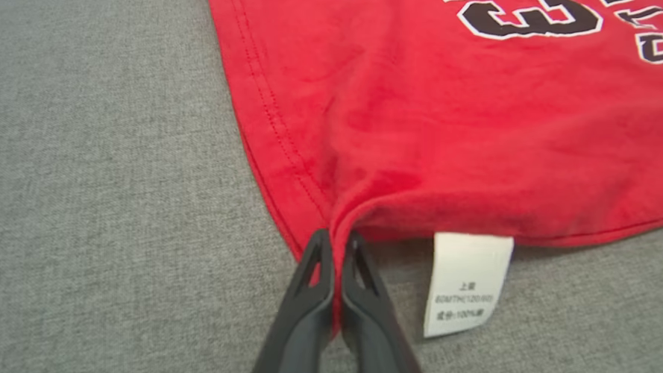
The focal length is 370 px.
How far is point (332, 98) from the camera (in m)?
0.16
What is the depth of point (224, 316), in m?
0.11
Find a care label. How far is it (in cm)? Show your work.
Position in the image: (467, 283)
Endpoints: (462, 331), (474, 235)
Size in the image = sqrt((474 - 462)**2 + (331 - 235)**2) = 97 px
True size ~ 3.1 cm
Depth = focal length * true size / size in the image = 370 * 3.1 / 97 = 11.8 cm
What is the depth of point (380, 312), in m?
0.08
